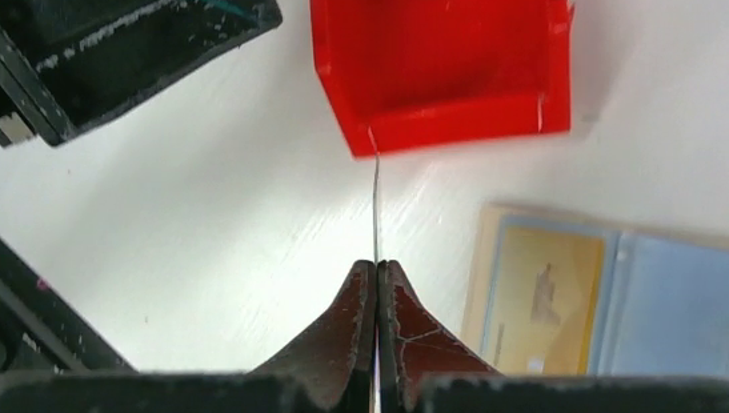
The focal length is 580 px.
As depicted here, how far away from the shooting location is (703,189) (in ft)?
0.985

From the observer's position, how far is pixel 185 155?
1.290 feet

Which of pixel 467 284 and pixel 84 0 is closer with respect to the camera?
pixel 84 0

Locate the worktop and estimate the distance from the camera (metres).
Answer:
[220,219], 0.384 metres

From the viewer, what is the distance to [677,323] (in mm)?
302

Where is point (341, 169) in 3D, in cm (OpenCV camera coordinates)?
(-1.4, -2.3, 36.0)

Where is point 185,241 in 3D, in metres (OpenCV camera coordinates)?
(-0.120, 0.024, 0.390)

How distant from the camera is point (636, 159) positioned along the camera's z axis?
311 millimetres

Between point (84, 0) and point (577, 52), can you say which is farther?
point (577, 52)

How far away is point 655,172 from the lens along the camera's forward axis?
0.307m

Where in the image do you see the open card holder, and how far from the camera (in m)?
[621, 303], 0.310 m

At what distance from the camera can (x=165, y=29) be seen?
18.6 centimetres

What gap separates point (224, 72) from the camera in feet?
1.269

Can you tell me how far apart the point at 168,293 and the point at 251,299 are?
6.2cm

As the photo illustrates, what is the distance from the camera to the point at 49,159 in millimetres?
427

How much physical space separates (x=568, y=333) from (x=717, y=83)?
0.157m

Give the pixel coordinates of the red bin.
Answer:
(439, 69)

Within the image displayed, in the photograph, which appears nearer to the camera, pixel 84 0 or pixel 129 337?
pixel 84 0

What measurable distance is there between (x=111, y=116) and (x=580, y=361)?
0.265 metres
